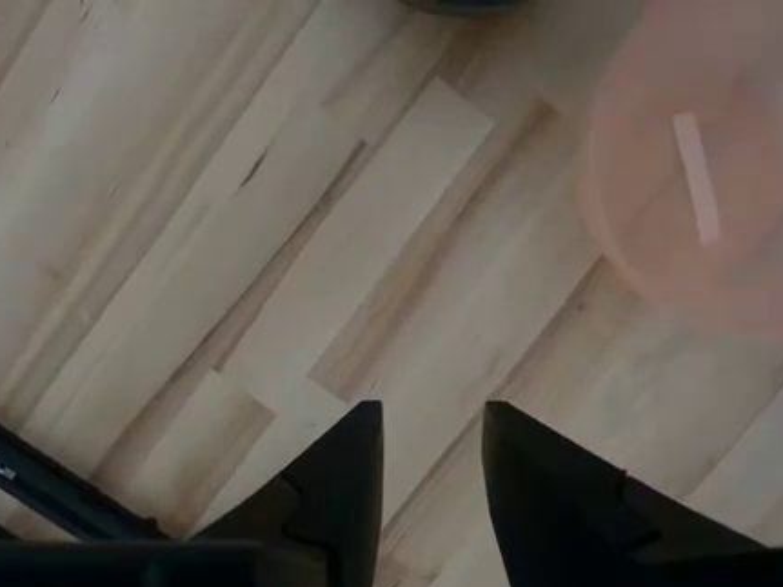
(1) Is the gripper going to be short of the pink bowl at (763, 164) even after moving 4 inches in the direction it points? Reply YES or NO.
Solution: YES
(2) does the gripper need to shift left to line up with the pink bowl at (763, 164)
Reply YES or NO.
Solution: NO
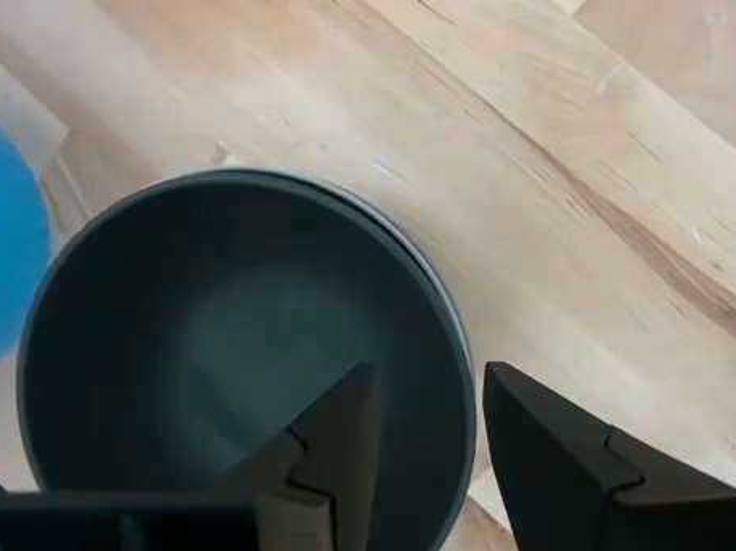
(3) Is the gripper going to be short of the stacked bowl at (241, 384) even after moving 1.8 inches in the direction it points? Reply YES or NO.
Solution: YES
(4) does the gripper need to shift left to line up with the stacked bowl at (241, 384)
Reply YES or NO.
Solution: YES
